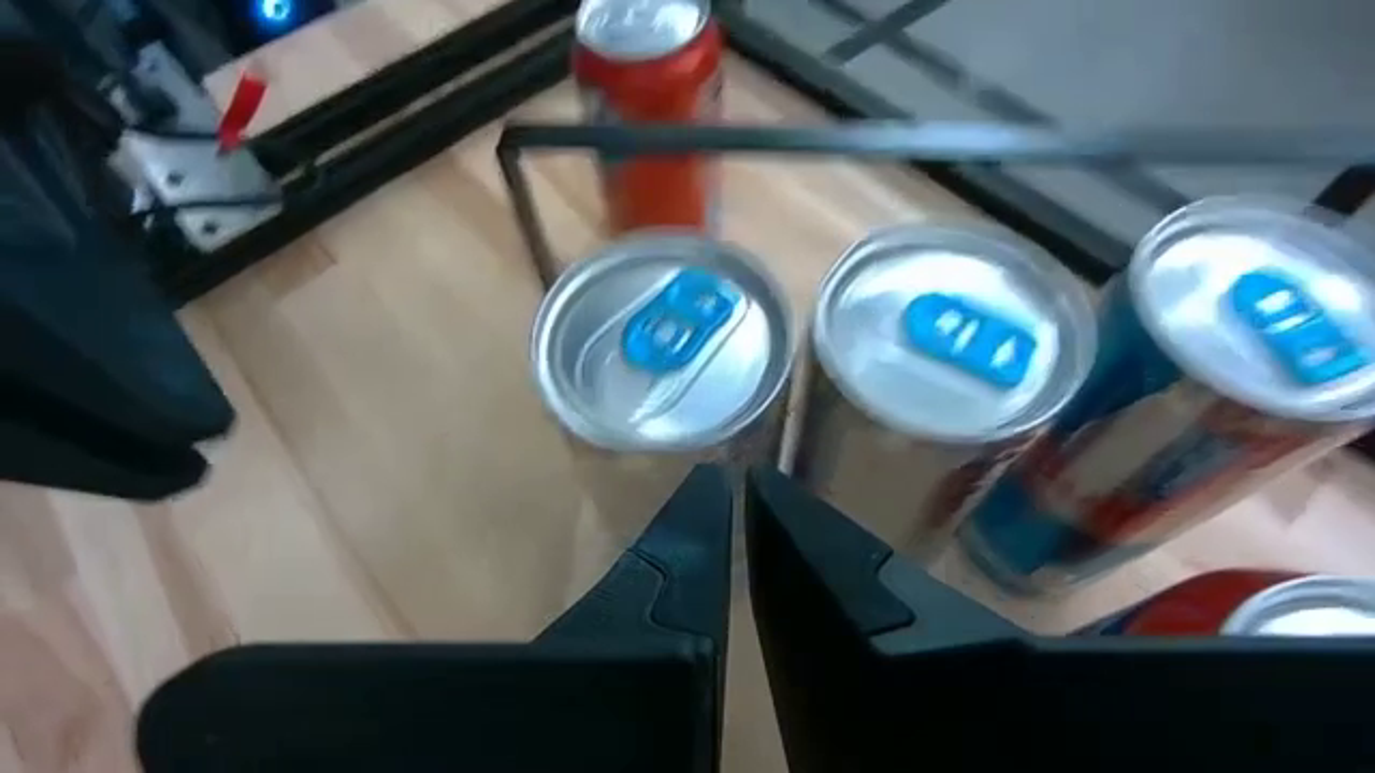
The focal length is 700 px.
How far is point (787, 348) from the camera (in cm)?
13.5
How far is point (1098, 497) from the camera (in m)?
0.170
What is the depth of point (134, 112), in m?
0.408
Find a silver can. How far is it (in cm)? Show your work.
Location: (660, 342)
Edges: (562, 422), (787, 310)
Span in pixels = √((787 - 562)² + (422 - 310)²) = 251 px
Real span ≈ 4.9 cm
Depth = focal length × real span / span in pixels = 700 × 4.9 / 251 = 13.7 cm
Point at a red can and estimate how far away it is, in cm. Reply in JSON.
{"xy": [647, 52], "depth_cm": 27.6}
